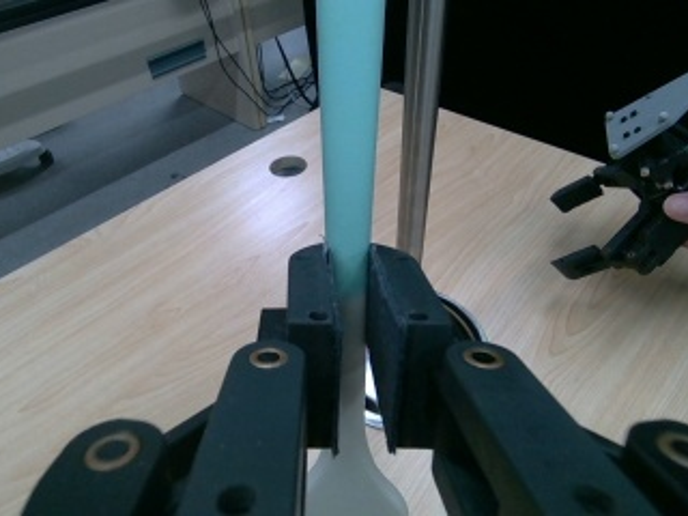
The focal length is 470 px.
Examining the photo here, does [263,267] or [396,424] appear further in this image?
[263,267]

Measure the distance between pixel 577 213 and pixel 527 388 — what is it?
513mm

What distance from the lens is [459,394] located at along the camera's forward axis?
67mm

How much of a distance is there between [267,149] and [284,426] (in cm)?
61.9

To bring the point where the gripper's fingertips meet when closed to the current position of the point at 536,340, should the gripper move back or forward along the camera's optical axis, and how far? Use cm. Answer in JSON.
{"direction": "forward", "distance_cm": 29.4}

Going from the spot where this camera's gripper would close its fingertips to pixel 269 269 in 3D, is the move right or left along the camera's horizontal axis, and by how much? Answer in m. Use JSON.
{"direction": "left", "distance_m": 0.076}

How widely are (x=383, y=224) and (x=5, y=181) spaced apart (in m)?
1.795

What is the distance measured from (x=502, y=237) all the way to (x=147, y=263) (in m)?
0.375

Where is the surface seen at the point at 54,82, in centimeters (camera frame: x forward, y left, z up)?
(124.4, 81.9, 49.7)

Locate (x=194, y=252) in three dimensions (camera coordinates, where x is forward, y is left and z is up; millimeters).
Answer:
(496, 163, 6)

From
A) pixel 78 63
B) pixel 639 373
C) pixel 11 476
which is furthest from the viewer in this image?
pixel 78 63

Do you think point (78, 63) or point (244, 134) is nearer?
point (78, 63)

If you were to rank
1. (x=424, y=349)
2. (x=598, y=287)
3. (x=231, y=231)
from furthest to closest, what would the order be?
(x=231, y=231) → (x=598, y=287) → (x=424, y=349)

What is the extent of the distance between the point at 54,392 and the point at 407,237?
32.2cm

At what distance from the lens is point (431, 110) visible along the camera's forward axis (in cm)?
25.1

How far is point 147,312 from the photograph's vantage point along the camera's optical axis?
1.433ft

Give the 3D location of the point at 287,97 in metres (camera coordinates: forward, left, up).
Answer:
(1.984, 0.247, 0.687)

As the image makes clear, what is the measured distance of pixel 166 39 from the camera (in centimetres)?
142.1

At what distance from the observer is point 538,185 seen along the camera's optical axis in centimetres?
56.1

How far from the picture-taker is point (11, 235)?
1.447 metres

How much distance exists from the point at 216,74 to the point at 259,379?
1.999 metres

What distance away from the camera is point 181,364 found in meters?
0.395

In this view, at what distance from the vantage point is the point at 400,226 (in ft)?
0.999

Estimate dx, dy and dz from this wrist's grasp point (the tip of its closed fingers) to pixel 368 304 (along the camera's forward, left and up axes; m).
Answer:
(-0.013, -0.006, -0.002)

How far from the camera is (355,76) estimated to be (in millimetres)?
78

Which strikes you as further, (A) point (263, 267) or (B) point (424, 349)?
(A) point (263, 267)

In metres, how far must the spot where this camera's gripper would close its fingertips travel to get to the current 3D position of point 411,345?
0.039
